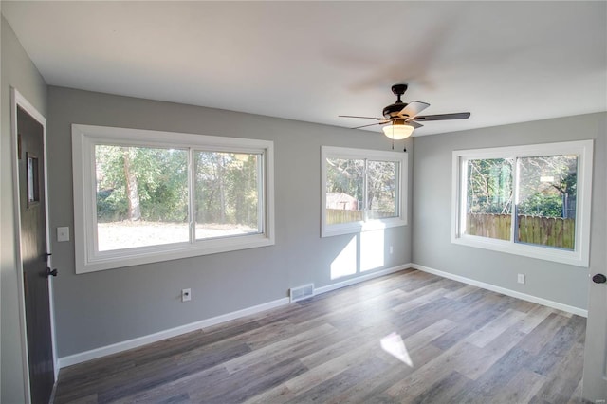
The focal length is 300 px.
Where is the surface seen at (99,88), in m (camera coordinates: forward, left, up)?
(2.57, 1.76, 0.98)

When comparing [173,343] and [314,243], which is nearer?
[173,343]

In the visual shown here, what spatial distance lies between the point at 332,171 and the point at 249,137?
1.41 meters

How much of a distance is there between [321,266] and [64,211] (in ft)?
9.79

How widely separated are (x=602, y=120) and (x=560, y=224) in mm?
2131

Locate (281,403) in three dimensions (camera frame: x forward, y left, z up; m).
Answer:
(2.17, 0.16, -1.46)

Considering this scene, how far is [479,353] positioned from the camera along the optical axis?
110 inches

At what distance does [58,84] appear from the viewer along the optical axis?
2.47m

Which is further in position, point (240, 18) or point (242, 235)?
point (242, 235)

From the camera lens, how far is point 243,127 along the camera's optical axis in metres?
3.49

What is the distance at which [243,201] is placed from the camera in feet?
12.0

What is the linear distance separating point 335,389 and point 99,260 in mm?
2350

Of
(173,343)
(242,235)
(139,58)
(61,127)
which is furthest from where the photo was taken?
(242,235)

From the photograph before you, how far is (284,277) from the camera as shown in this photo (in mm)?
3904

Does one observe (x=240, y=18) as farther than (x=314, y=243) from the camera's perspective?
No

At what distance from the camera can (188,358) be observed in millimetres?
2740

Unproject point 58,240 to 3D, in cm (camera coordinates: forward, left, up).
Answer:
(254, 208, -33)

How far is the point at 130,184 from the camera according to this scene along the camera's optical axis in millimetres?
2914

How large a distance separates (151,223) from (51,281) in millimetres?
897

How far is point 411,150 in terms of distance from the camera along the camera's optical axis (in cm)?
532

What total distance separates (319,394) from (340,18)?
8.18ft

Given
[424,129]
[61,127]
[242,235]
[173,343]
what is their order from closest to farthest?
[61,127] < [173,343] < [242,235] < [424,129]

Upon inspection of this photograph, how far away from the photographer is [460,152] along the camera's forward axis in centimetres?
466
